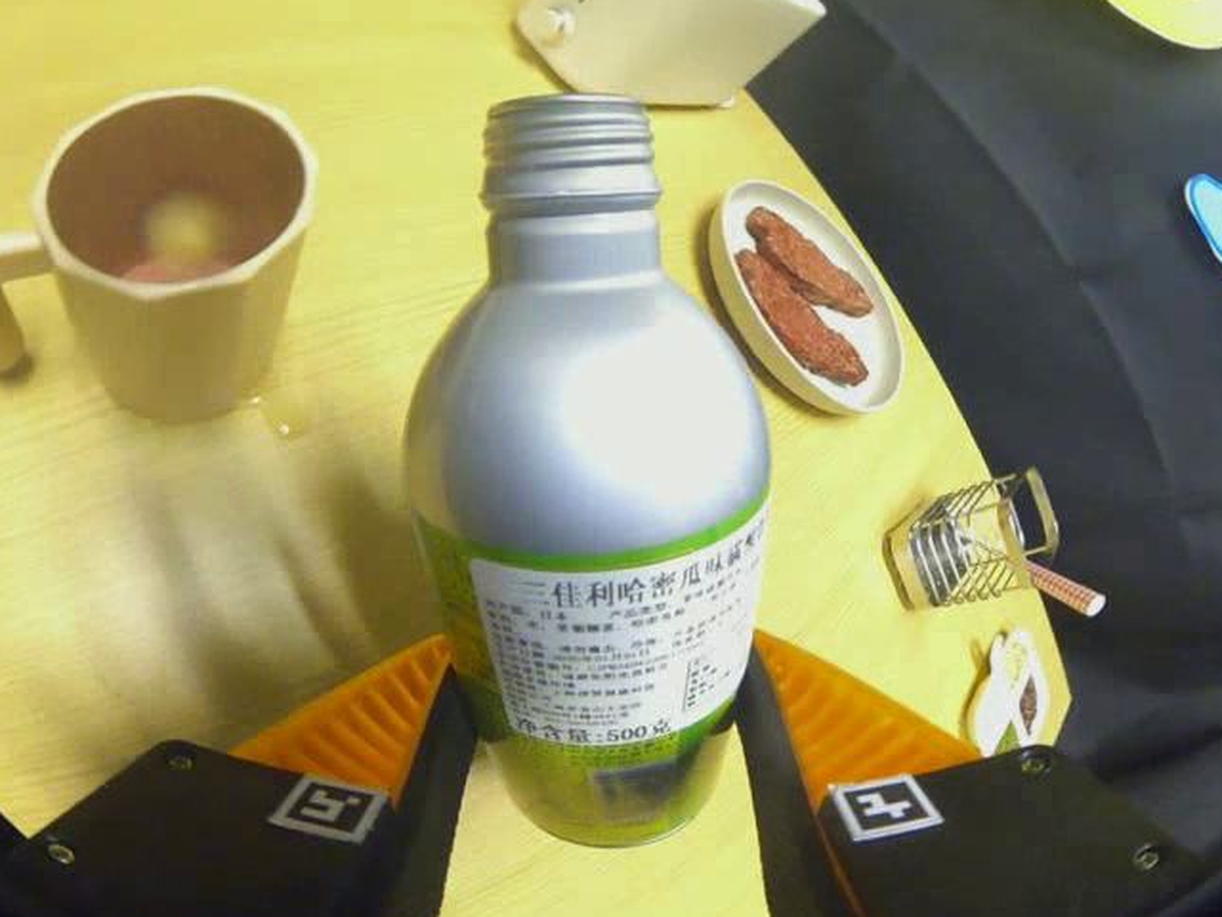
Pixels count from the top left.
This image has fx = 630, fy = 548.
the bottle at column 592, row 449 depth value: 8.0 cm
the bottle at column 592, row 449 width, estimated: 5.5 cm
